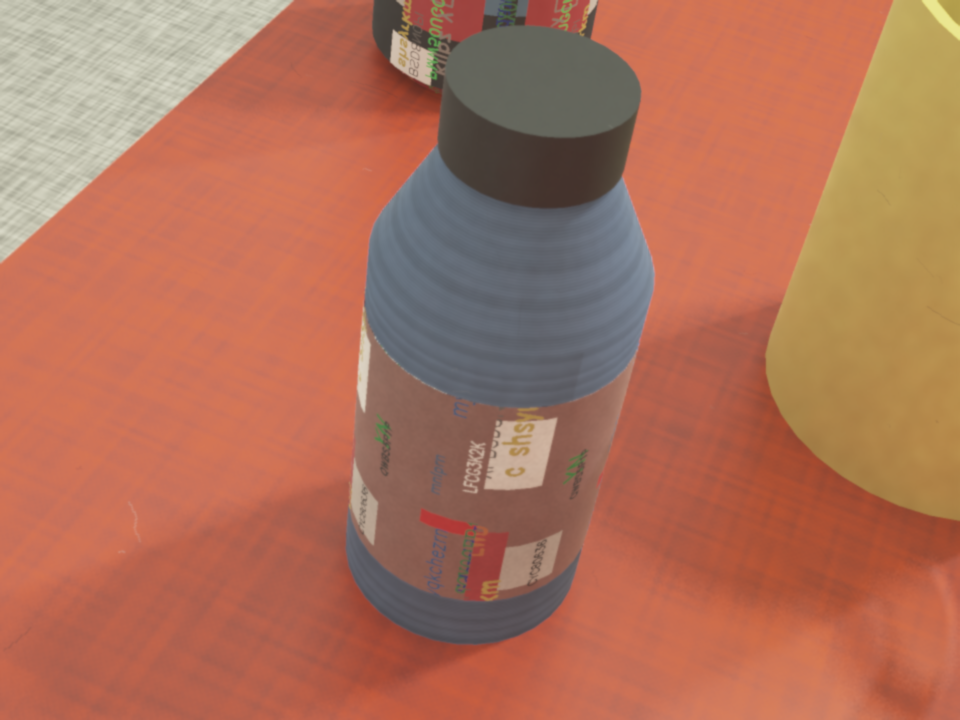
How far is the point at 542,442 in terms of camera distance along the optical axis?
9.02 inches

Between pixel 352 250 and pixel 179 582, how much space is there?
4.32 inches

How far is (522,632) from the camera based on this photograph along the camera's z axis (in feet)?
0.894

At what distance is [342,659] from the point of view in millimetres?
264

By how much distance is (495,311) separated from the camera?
0.694ft

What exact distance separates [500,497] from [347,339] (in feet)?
0.328

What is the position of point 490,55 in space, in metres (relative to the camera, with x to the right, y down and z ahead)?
(0.002, -0.047, 0.209)

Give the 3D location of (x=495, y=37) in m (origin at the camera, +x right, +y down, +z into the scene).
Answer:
(0.002, -0.050, 0.213)

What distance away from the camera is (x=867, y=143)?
0.915ft

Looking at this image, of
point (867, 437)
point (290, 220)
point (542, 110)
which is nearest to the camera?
point (542, 110)

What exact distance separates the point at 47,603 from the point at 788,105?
27.0cm

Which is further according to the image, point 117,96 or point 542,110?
point 117,96

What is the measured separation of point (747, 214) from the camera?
381 mm

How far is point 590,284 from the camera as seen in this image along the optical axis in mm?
214

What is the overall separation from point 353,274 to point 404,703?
0.122 m

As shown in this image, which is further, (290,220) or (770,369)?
(290,220)

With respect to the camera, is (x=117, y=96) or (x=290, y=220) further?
(x=117, y=96)

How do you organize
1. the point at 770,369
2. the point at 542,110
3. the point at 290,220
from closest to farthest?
the point at 542,110 < the point at 770,369 < the point at 290,220

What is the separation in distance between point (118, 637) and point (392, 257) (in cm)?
9.8

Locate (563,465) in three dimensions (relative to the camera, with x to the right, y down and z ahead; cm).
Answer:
(1.4, 1.8, 23.7)

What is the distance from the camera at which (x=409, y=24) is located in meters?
0.388

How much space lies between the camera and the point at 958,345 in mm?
277

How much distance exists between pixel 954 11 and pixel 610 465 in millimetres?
126
